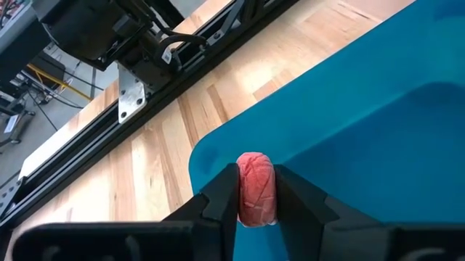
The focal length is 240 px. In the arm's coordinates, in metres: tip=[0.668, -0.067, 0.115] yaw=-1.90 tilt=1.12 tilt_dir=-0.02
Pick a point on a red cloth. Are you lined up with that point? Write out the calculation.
Red cloth: pixel (257, 196)
Spot straight below the gripper: (256, 173)
Gap right in the image ≈ 0.004 m
Gap up in the image ≈ -0.015 m
Image right, in the arm's axes = (cos(yaw), sin(yaw)) = (cos(-1.90), sin(-1.90)) = (-0.323, -0.946)
Image up, in the arm's axes = (-sin(yaw), cos(yaw)) = (0.946, -0.323)
Move = gap right * image right + gap up * image up = 0.004 * (-0.323, -0.946) + (-0.015) * (0.946, -0.323) = (-0.015, 0.001) m
Goal = tip + move = (0.668, -0.067) + (-0.015, 0.001) = (0.653, -0.066) m
Length of the move = sqrt((-0.015)^2 + 0.001^2) = 0.015 m
Lined up (within 0.02 m)? 0.015 < 0.02, so yes
